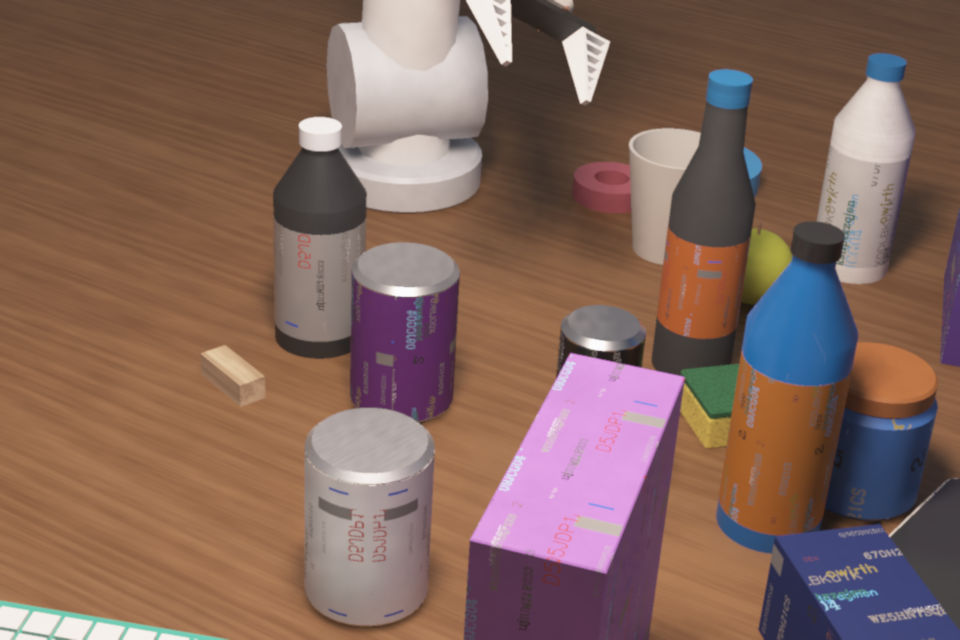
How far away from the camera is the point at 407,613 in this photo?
3.063 feet

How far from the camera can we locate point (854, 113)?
4.205 feet

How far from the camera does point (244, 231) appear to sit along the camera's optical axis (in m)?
1.36

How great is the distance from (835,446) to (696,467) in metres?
0.12

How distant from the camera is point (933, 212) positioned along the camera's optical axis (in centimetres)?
146.6

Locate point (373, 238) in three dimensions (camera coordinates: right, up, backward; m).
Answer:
(-0.091, 0.070, -1.361)

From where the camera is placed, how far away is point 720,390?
1.12 m

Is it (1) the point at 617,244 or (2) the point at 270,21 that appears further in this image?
(2) the point at 270,21

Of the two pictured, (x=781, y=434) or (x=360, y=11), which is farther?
(x=360, y=11)

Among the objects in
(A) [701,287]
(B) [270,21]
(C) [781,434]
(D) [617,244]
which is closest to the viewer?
(C) [781,434]

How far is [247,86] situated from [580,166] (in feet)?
1.22

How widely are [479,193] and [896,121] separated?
0.38 meters

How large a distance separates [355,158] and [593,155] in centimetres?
25.1

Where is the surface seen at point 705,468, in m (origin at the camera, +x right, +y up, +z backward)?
(0.154, -0.102, -1.090)

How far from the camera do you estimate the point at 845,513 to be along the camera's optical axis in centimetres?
104.1

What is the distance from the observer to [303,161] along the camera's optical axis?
1.13 metres

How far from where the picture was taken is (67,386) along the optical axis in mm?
1136
